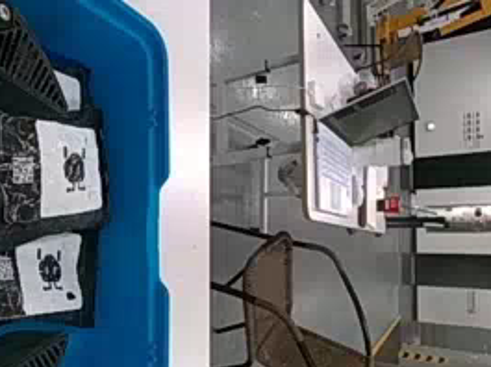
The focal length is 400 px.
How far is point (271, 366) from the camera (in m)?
1.415
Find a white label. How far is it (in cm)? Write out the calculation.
Location: (67, 143)
Edges: (66, 127), (72, 213)
Apparent span = sqrt((72 - 66)^2 + (213 - 127)^2) = 86 px
Actual span ≈ 5.8 cm
Depth = focal length * actual span / apparent span = 400 * 5.8 / 86 = 27.0 cm
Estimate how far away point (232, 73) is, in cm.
222.2
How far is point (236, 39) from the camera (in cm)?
225.3
